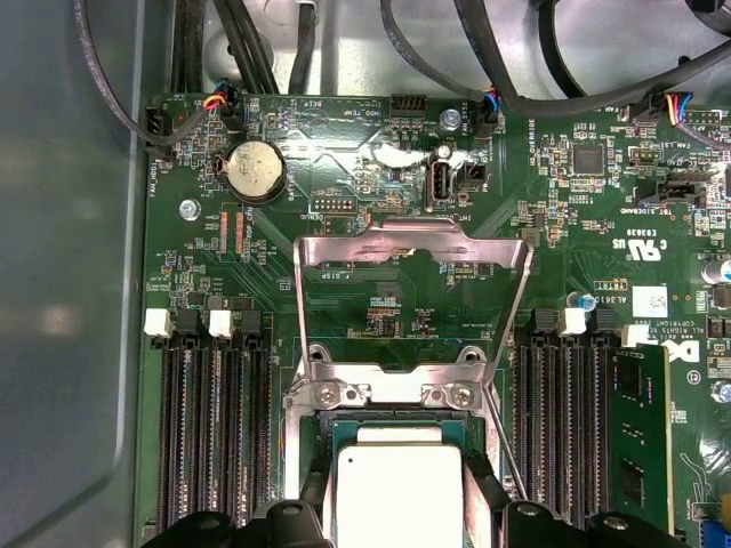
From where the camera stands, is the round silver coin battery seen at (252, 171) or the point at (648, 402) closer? the point at (648, 402)
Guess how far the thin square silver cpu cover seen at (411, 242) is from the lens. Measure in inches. approximately 6.4 inches
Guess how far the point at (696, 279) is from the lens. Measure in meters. approximately 0.166 meters
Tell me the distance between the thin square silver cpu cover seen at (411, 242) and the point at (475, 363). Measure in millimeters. approximately 48 millimeters
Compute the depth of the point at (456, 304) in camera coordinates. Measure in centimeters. approximately 16.4 centimeters
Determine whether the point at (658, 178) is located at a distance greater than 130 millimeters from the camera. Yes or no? yes
